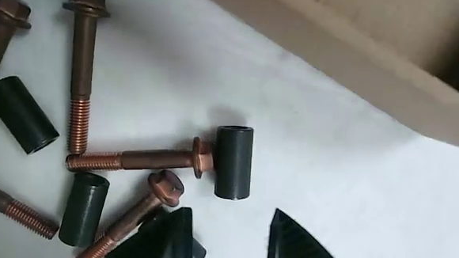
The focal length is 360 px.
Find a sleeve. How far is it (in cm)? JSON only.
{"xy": [234, 161], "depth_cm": 16.9}
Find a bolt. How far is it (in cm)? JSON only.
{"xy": [138, 160], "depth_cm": 17.4}
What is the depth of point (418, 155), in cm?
19.3
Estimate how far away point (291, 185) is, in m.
0.192
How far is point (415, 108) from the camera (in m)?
0.147
